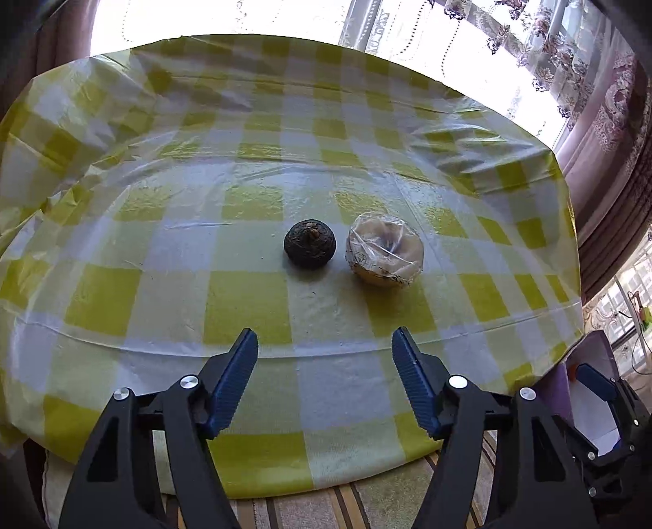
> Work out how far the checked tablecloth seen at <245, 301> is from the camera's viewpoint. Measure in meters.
Approximately 0.162 m.
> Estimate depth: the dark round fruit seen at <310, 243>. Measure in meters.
Close to 0.179 m.
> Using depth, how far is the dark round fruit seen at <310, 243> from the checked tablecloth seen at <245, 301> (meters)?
Approximately 0.061 m.
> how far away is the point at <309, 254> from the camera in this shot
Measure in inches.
The point at <309, 254> sits about 7.0 in away.
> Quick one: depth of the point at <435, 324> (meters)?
It's about 0.186 m away.
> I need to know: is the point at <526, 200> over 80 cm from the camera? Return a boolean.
False
